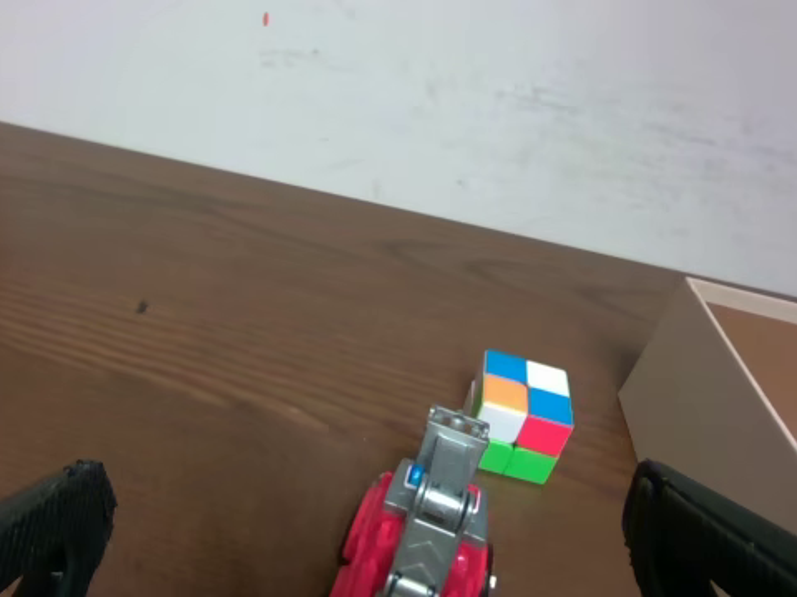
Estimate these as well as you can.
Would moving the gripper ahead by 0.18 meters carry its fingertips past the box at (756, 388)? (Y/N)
Y.
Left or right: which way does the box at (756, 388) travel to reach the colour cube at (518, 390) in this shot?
left
